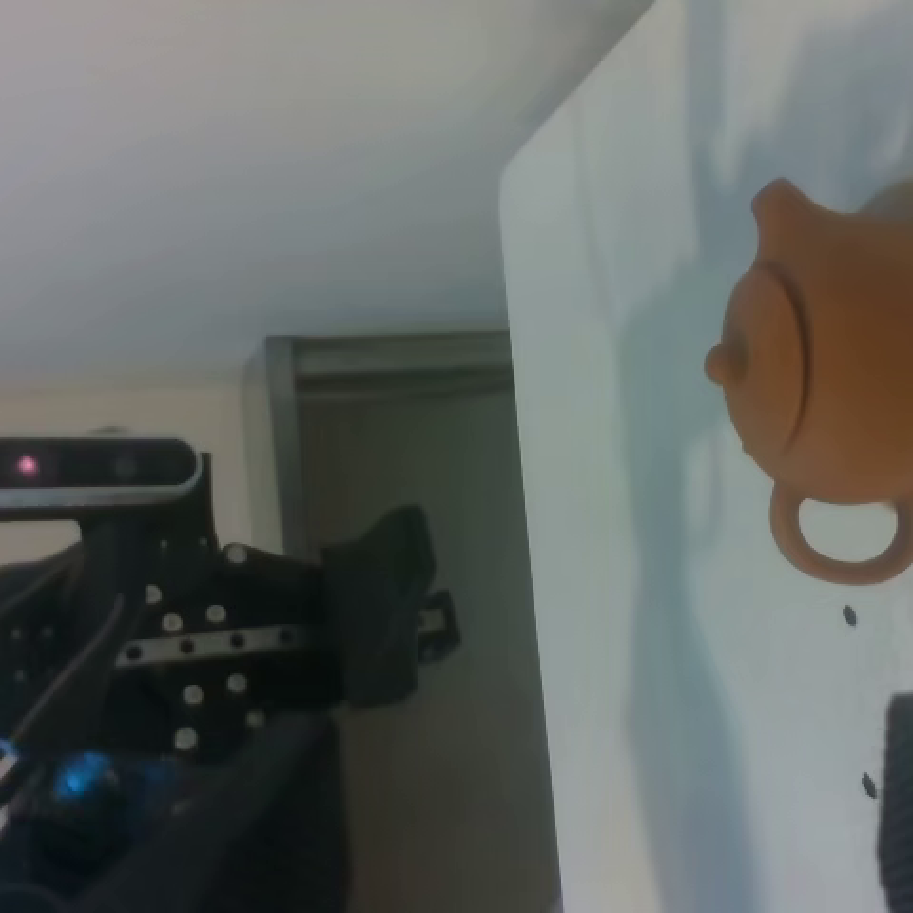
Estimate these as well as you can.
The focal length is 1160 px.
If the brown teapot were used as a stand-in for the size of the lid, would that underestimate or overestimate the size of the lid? overestimate
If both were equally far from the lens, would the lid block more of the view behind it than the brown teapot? no
